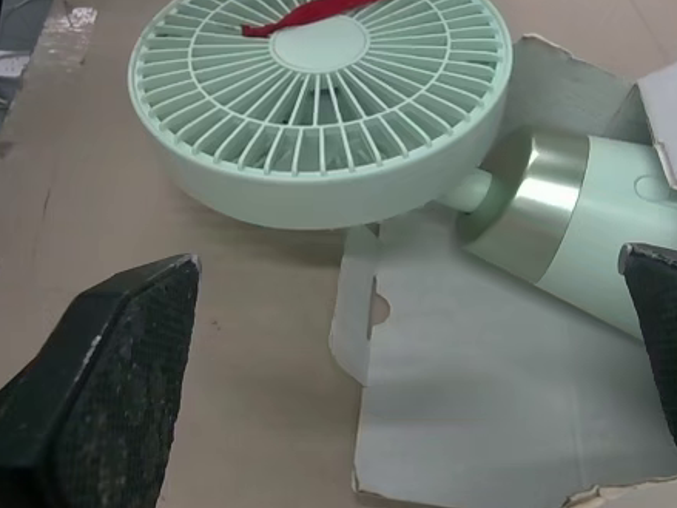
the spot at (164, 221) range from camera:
10.3 inches
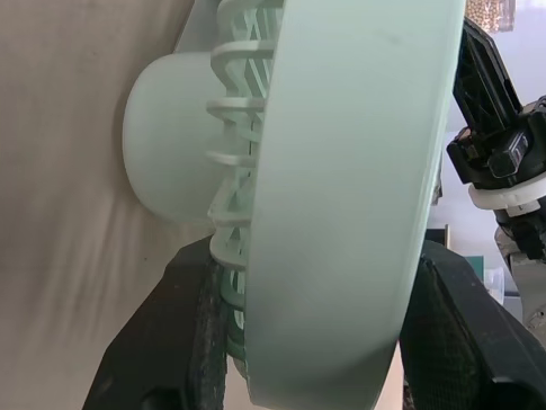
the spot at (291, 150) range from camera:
2.5 inches
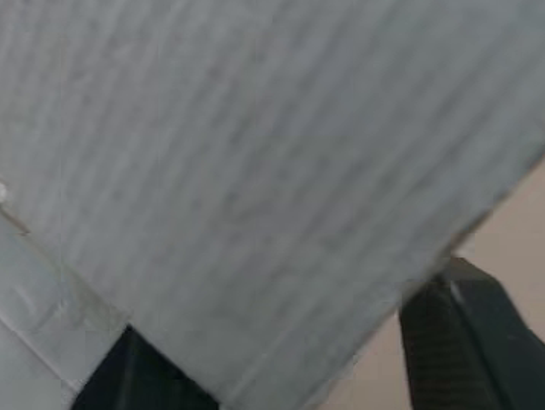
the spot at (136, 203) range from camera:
2.4 inches
